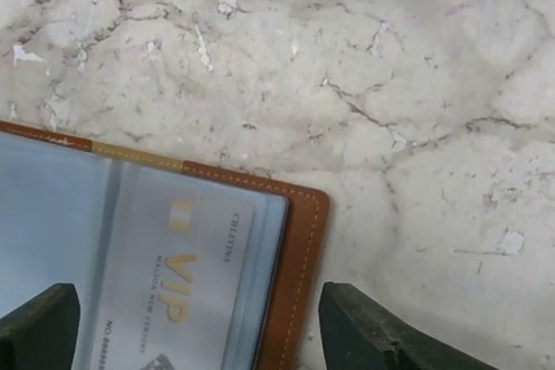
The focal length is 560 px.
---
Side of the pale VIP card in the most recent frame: left.
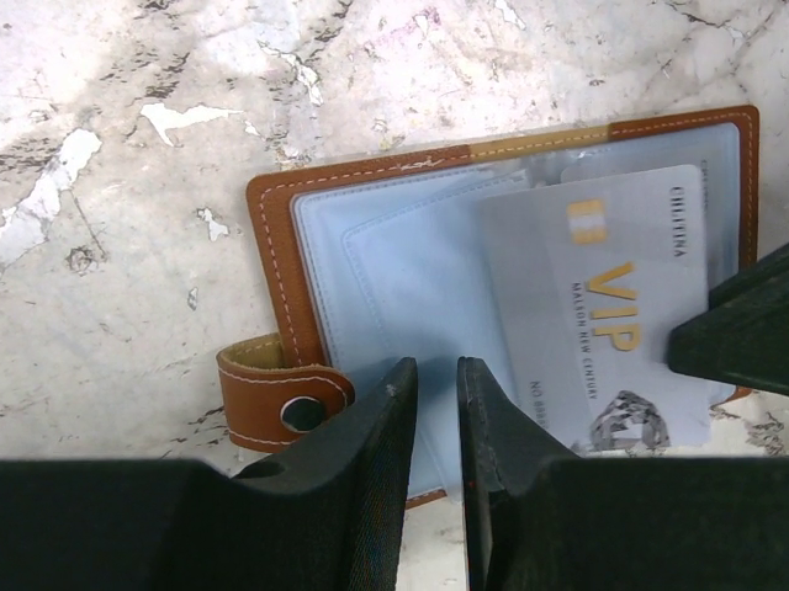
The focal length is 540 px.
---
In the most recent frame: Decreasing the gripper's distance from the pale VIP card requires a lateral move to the right.
